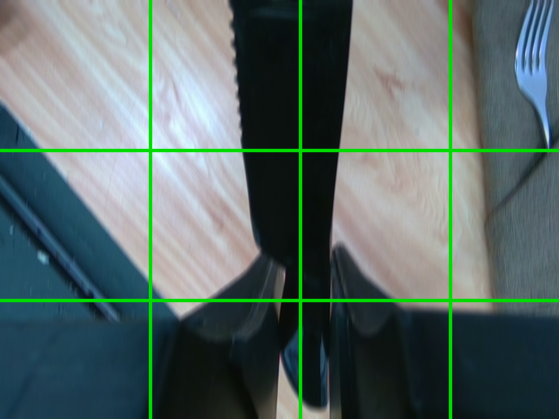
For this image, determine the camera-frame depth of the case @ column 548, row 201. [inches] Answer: Roughly 8.7 in.
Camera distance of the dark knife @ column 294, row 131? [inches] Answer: Roughly 3.3 in.
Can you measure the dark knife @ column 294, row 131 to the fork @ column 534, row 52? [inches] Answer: Roughly 9.1 in.
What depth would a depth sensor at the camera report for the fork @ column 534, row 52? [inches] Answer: Roughly 9.0 in.
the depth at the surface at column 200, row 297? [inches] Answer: Roughly 9.8 in.
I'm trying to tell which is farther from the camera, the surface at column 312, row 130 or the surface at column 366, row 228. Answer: The surface at column 366, row 228.
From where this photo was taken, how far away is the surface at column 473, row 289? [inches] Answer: Roughly 9.9 in.
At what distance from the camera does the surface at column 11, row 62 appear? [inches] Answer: Roughly 9.3 in.
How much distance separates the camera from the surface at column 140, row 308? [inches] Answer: Roughly 9.8 in.
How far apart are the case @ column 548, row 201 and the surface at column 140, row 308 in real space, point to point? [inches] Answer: Roughly 10.5 in.
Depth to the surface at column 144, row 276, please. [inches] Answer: Roughly 9.7 in.
